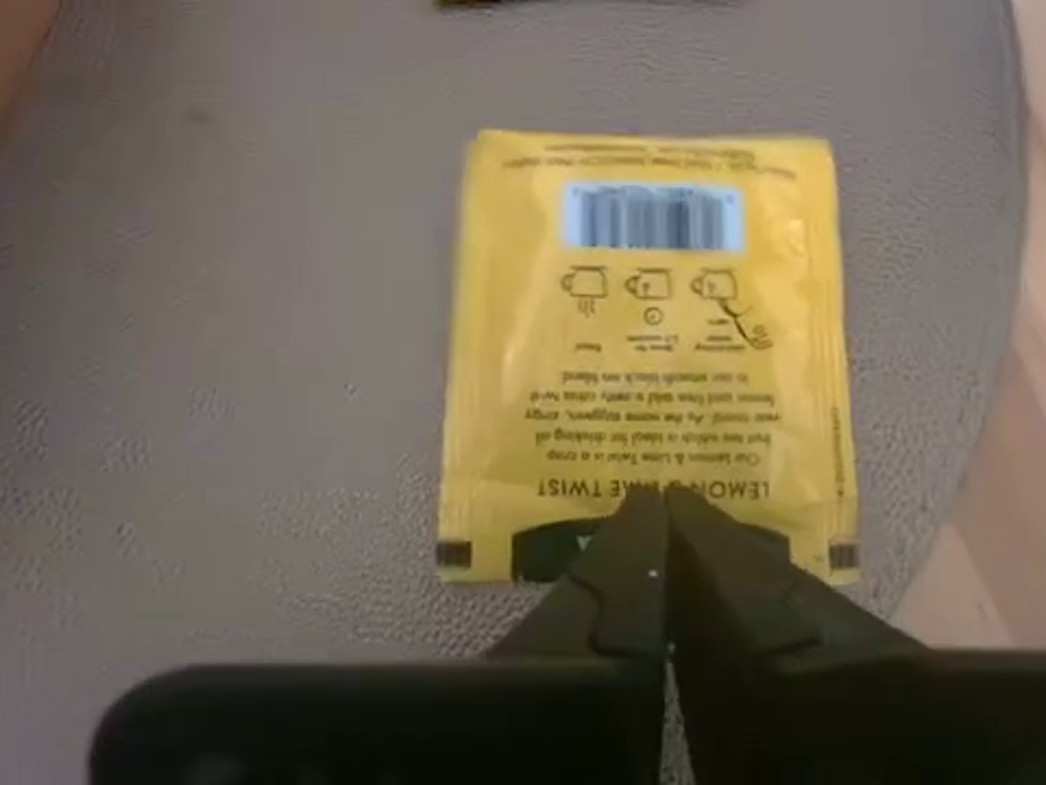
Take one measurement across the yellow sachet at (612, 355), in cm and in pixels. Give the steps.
Physical size ≈ 6.4 cm
Edges: (451, 355), (843, 357)
Size in pixels = √((843 - 451)² + (357 - 355)²) = 392 px
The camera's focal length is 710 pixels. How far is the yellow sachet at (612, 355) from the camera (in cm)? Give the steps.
Depth = focal length × physical size / size in pixels = 710 × 6.4 / 392 = 11.6 cm
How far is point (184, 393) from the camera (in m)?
0.11
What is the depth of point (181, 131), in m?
0.13
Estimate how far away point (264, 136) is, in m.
0.13
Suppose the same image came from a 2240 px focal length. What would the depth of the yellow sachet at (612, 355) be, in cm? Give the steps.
Depth = focal length × physical size / size in pixels = 2240 × 6.4 / 392 = 36.6 cm
